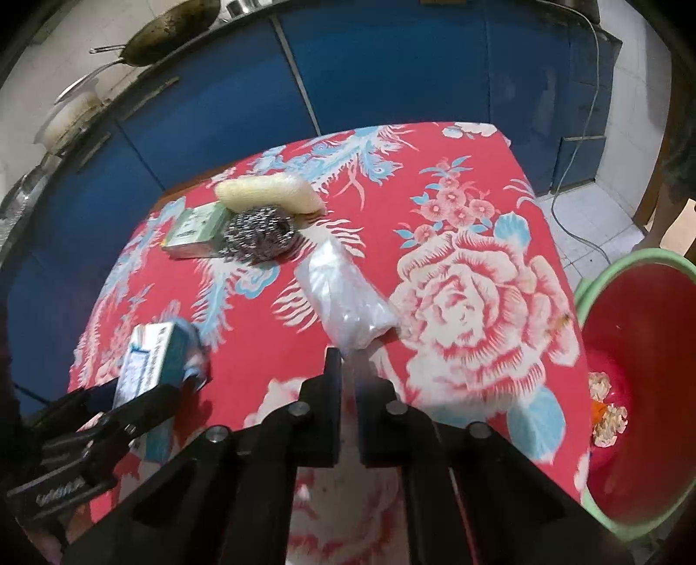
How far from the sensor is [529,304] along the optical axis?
128mm

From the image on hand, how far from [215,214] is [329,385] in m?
0.206

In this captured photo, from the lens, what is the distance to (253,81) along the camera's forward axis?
382 mm

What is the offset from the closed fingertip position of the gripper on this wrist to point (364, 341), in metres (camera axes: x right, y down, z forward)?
(0.008, -0.010, 0.002)

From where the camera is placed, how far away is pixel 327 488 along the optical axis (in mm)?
106

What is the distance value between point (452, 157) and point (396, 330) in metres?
0.182

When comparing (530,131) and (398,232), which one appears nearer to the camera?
(398,232)

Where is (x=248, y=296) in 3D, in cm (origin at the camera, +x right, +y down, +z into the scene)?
(-7.3, 0.6, 19.1)

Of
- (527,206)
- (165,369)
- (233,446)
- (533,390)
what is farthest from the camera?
(527,206)

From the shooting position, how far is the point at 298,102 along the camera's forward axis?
0.448 meters

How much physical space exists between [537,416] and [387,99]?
2.018ft

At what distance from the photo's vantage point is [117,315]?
245 mm

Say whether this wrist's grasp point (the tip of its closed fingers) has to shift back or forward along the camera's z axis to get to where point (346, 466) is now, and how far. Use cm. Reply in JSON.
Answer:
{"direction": "back", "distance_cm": 1.8}

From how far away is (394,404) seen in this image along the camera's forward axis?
8.1 centimetres

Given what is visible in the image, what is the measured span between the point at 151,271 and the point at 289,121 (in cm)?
41.2

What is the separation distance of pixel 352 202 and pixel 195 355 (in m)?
0.169

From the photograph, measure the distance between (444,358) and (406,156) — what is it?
19.9 cm

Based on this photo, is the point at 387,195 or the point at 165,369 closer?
the point at 165,369

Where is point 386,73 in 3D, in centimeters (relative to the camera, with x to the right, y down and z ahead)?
(8.6, -45.6, 42.7)

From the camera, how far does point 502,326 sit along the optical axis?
0.415ft

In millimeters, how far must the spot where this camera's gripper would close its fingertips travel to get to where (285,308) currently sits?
66

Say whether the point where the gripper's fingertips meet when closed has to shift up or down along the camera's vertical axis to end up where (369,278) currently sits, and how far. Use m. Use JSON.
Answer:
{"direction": "up", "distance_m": 0.043}

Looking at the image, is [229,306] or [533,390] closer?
[533,390]

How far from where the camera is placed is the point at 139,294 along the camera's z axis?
0.812 feet

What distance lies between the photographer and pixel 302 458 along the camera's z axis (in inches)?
2.51

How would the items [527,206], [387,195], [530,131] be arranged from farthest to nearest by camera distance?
[530,131] → [387,195] → [527,206]

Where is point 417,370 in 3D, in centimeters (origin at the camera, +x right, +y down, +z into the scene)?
(3.7, 4.2, 12.9)
